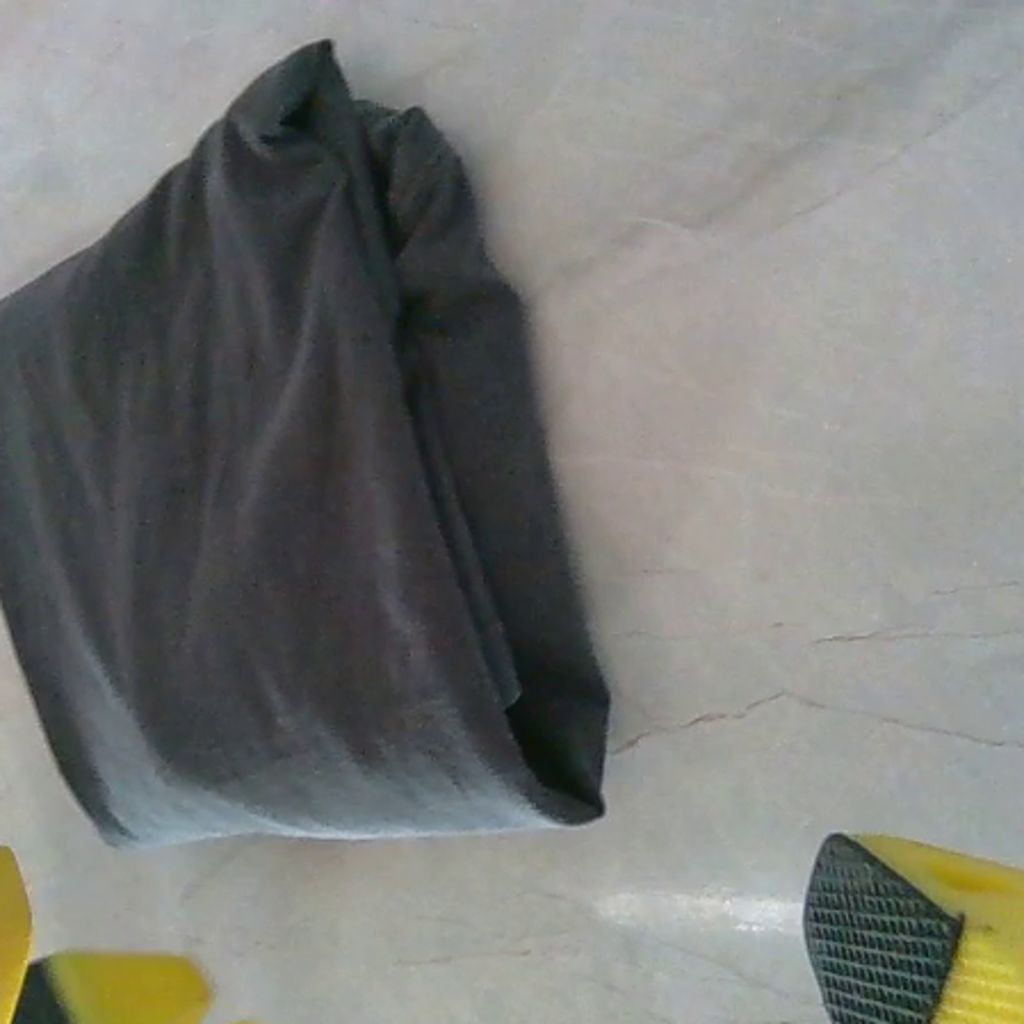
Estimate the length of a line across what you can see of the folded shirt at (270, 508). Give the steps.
Real size: about 21.6 cm
Opposite edges: (193, 151), (341, 835)
Size in the image = sqrt((341 - 193)^2 + (835 - 151)^2) = 700 px
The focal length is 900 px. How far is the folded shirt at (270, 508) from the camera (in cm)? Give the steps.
Depth = focal length * real size / size in the image = 900 * 21.6 / 700 = 27.8 cm
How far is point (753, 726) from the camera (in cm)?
22.7
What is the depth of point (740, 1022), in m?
0.243
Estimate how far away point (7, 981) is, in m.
0.090
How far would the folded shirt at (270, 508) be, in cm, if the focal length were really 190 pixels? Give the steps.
Depth = focal length * real size / size in the image = 190 * 21.6 / 700 = 5.9 cm
